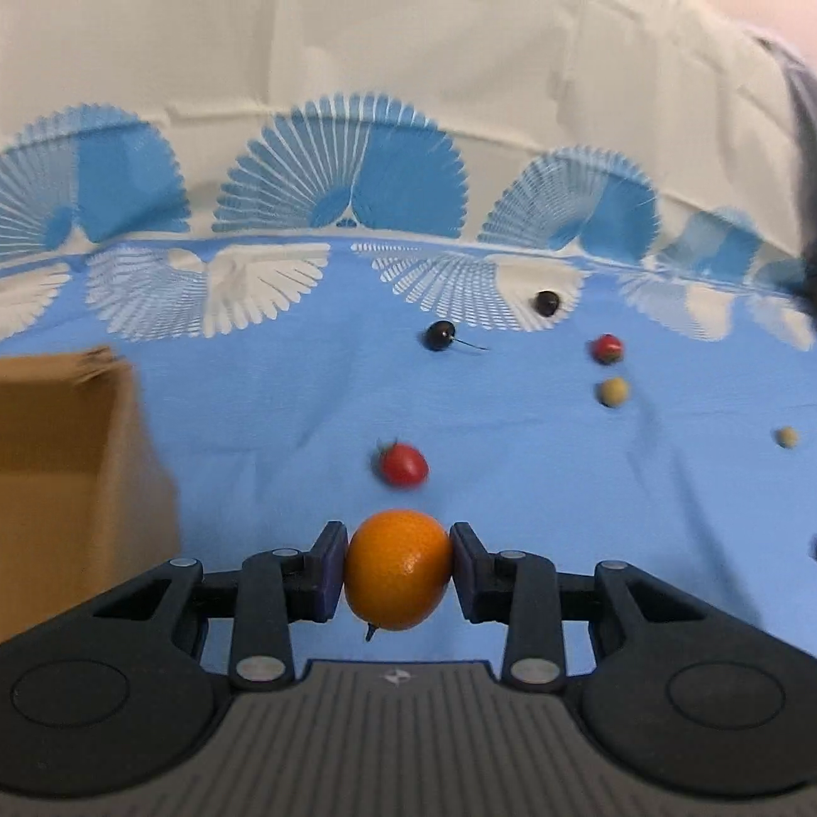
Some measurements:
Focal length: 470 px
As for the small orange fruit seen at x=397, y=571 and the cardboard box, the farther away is the cardboard box.
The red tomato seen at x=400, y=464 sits 31.6 cm from the camera.
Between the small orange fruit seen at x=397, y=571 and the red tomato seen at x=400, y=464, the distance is 19.6 cm.
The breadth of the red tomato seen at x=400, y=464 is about 3.2 cm.
